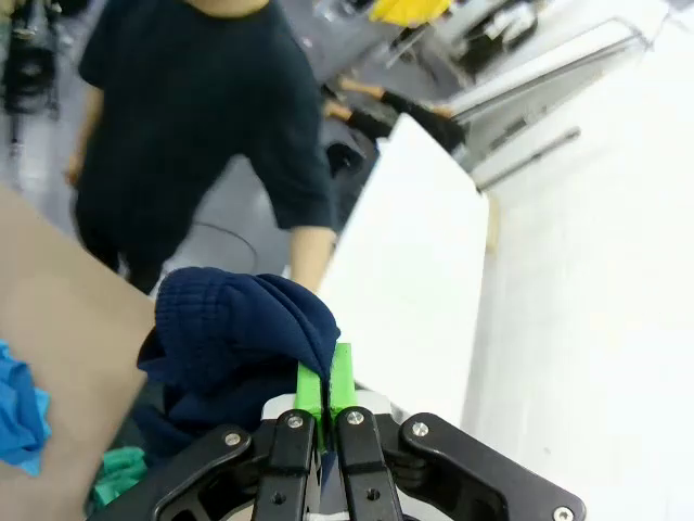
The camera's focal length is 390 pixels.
Do you think pixel (275,116) or pixel (644,138) is closer to the camera?

It looks like pixel (275,116) is nearer.

Pixel (71,292) vs pixel (243,254): is the first one farther from the camera?

no

What is the distance between the camera and pixel (104,420)?

576 mm, roughly.

Please report the distance between the lens and pixel (660,71).

Estimated at 1785 mm.

